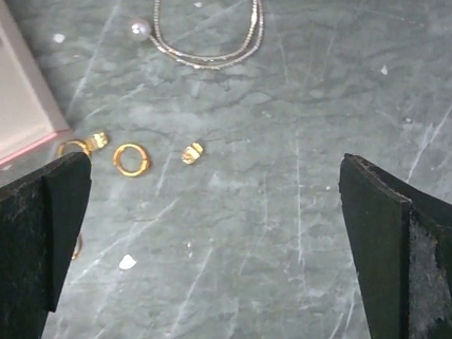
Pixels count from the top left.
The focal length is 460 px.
Question: If air were blown at the gold jewelry at x=128, y=145 from the outside inward toward the photo's middle, which way would the gold jewelry at x=128, y=145 be pushed, left or right?
[1] right [2] left
Answer: 1

Question: Turning the camera which way, left or right, would fail to move the gold jewelry at x=128, y=145 toward the centre of the frame?
[1] left [2] right
Answer: 2

